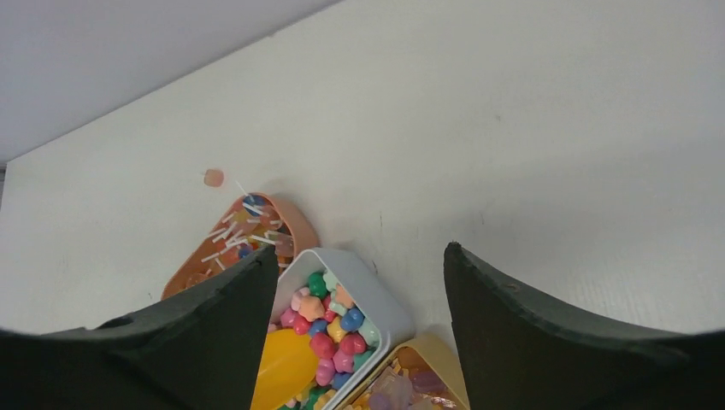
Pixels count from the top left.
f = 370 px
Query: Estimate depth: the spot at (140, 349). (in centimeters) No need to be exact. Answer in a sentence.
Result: The spot at (140, 349) lies at roughly 6 centimeters from the camera.
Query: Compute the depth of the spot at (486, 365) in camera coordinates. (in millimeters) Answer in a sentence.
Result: The spot at (486, 365) has a depth from the camera of 97 millimeters.
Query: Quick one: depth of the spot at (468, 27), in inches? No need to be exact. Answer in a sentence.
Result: Relative to the camera, the spot at (468, 27) sits at a depth of 13 inches.
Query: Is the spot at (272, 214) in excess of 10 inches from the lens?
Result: yep
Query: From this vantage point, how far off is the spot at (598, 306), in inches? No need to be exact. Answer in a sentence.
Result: In this image, the depth of the spot at (598, 306) is roughly 10 inches.
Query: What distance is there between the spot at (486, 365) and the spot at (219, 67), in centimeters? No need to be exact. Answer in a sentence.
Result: A string stretched from the spot at (486, 365) to the spot at (219, 67) would measure 49 centimeters.
